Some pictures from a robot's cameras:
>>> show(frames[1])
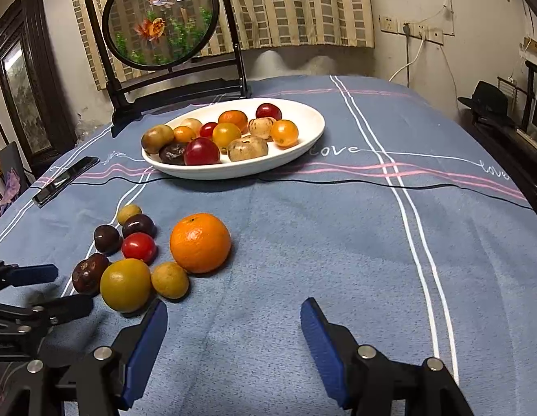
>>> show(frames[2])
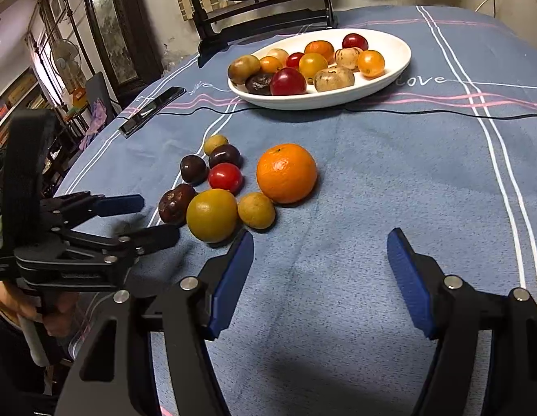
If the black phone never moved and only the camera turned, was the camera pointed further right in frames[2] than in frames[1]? no
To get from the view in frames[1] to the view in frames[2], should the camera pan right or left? left
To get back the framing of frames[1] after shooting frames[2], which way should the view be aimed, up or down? up
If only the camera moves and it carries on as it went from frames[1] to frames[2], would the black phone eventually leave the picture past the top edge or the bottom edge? the top edge
